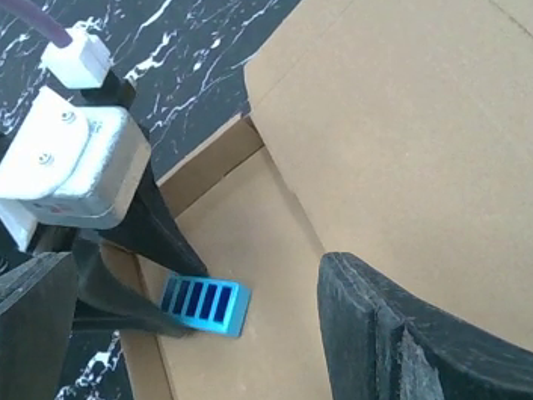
Q: the small blue striped block, width
A: 3 centimeters.
Q: Can you tell me whether the box @ x=473, y=123 or the small blue striped block is closer to the camera?
A: The box.
